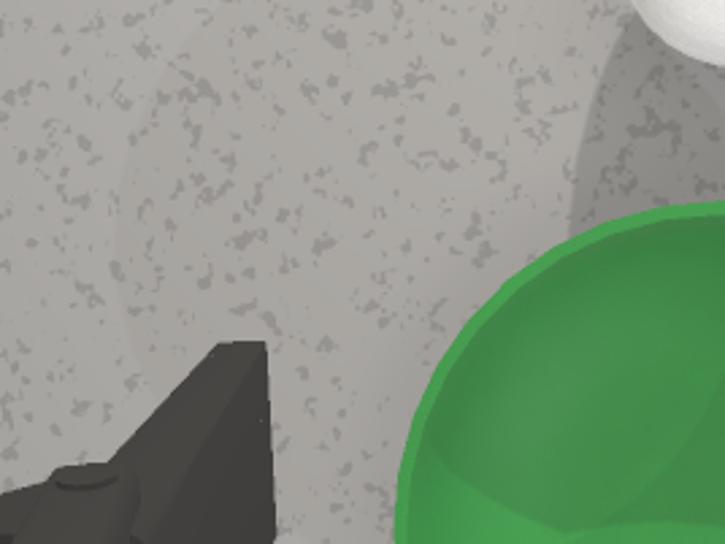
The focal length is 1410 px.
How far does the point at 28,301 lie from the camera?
14.99 inches

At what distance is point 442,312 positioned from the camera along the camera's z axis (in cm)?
35.1

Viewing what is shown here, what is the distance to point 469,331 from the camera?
30.7 centimetres

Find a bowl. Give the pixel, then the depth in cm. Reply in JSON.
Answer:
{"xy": [666, 431], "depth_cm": 33.2}

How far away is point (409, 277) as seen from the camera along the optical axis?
13.91 inches

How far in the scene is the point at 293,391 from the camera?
1.184 ft
